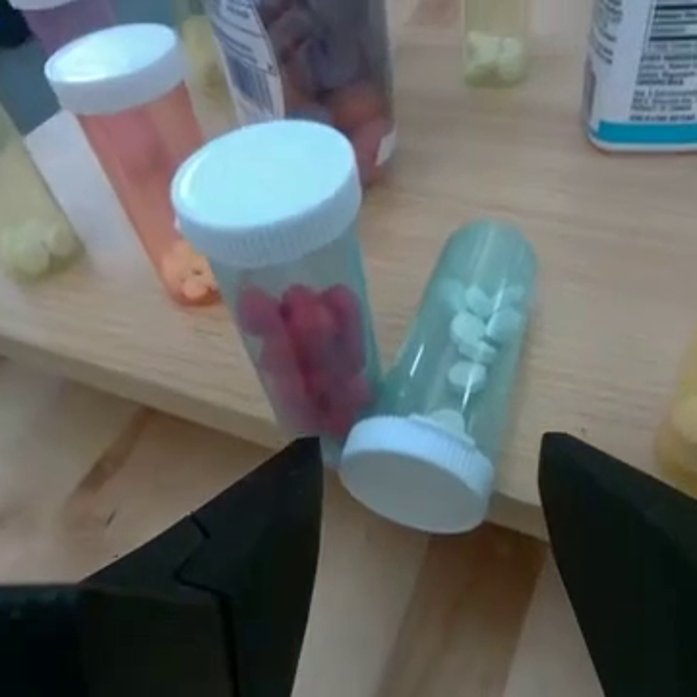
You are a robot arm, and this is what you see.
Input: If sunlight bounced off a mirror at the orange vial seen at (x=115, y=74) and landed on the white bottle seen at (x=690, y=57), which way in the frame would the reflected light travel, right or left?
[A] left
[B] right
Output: B
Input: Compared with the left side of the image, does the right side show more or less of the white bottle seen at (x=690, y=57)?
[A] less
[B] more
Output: B
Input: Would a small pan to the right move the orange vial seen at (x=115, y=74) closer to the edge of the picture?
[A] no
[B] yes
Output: B
